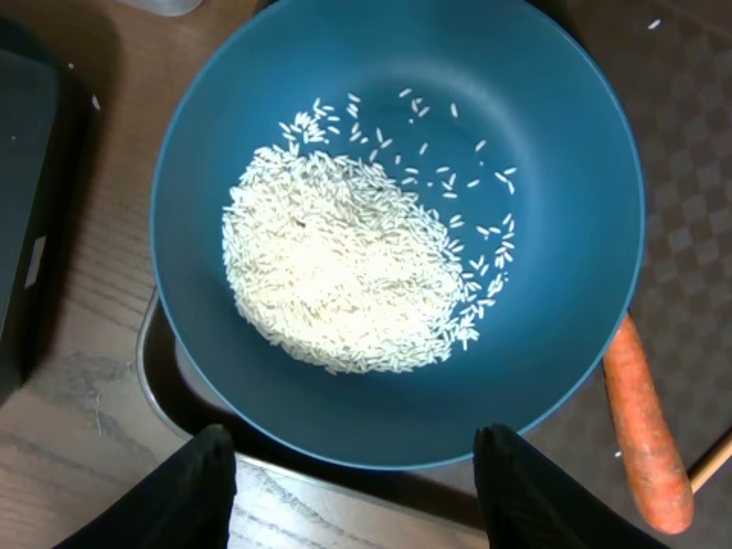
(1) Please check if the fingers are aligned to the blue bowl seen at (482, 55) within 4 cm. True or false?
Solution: false
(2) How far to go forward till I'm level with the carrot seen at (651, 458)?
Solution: 11.4 cm more.
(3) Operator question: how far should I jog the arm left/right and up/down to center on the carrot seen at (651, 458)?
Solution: Approximately 15.2 cm to the right and 12.2 cm down.
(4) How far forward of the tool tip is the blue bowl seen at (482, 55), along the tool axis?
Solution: 16.4 cm in the pointing direction.
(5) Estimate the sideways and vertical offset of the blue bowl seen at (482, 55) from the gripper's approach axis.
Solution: In gripper coordinates, pointing the fingers straight at the blue bowl seen at (482, 55) calls for a shift of 5.6 cm to the right and 6.4 cm up.
